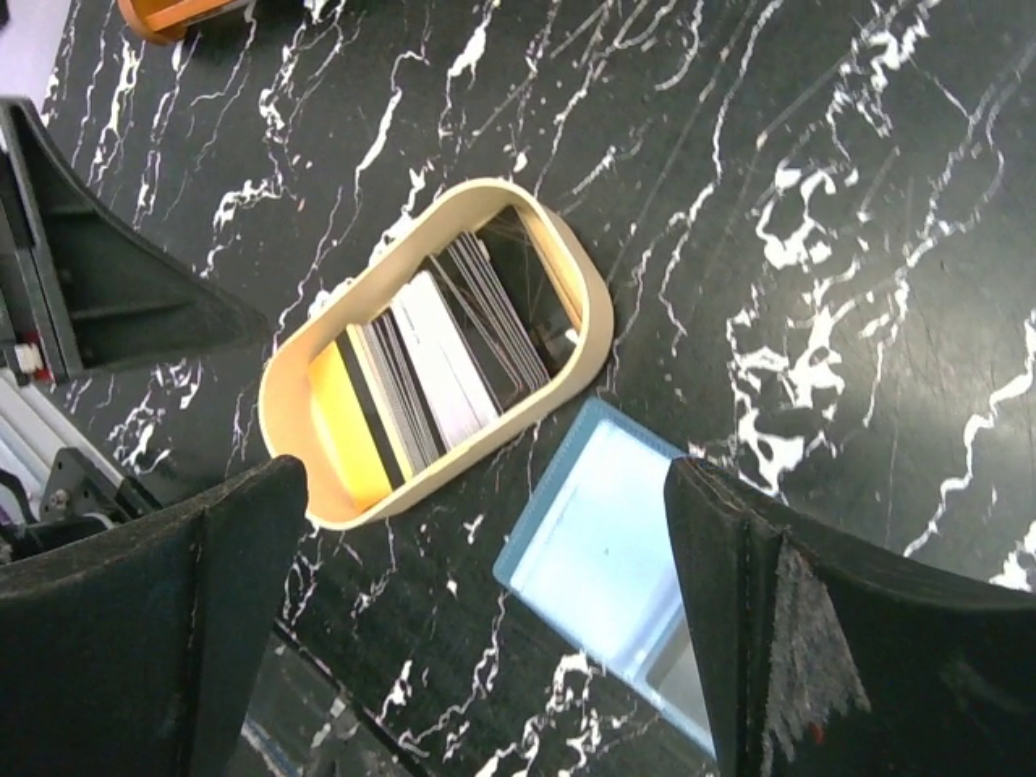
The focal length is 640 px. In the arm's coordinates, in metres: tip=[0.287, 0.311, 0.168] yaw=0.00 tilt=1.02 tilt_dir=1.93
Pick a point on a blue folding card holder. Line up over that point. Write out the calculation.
Blue folding card holder: pixel (588, 554)
Spot straight below the gripper: (658, 446)
Gap right in the image ~ -0.032 m
Gap up in the image ~ -0.050 m
Image right, in the arm's axes = (cos(yaw), sin(yaw)) = (cos(0.00), sin(0.00)) = (1.000, 0.000)
Image up, in the arm's axes = (-sin(yaw), cos(yaw)) = (0.000, 1.000)
Move = gap right * image right + gap up * image up = -0.032 * (1.000, 0.000) + (-0.050) * (0.000, 1.000) = (-0.032, -0.050) m
New position = tip + move = (0.287, 0.311) + (-0.032, -0.050) = (0.255, 0.261) m
Distance to move = sqrt((-0.032)**2 + (-0.050)**2) = 0.059 m
Already lined up (within 0.02 m)? 0.059 >= 0.02, so no
